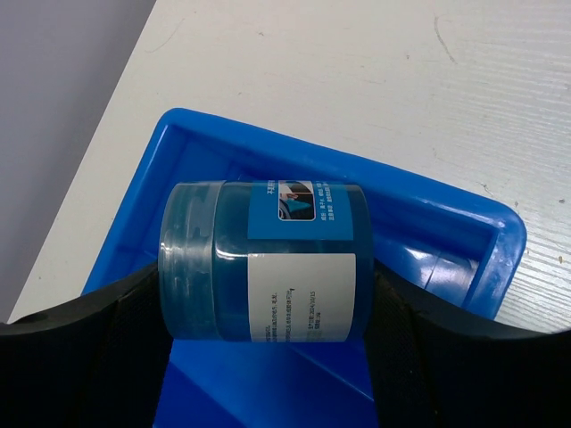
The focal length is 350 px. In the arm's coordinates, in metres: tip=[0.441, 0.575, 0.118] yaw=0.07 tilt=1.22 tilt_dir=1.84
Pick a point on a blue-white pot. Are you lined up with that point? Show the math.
Blue-white pot: pixel (263, 227)
Where the gripper would land, going straight down: (270, 258)
Offset right in the picture ≈ 0.020 m
Offset up in the picture ≈ 0.002 m
Picture right, in the arm's axes = (cos(yaw), sin(yaw)) = (cos(0.07), sin(0.07)) = (0.998, 0.070)
Picture up, in the arm's axes = (-sin(yaw), cos(yaw)) = (-0.070, 0.998)
Move = offset right × picture right + offset up × picture up = 0.020 × (0.998, 0.070) + 0.002 × (-0.070, 0.998) = (0.020, 0.003) m
Goal = tip + move = (0.441, 0.575) + (0.020, 0.003) = (0.461, 0.578) m
Distance to move = √(0.020² + 0.003²) = 0.02022 m
Lined up (within 0.02 m)? 0.02022 ≥ 0.02, so no
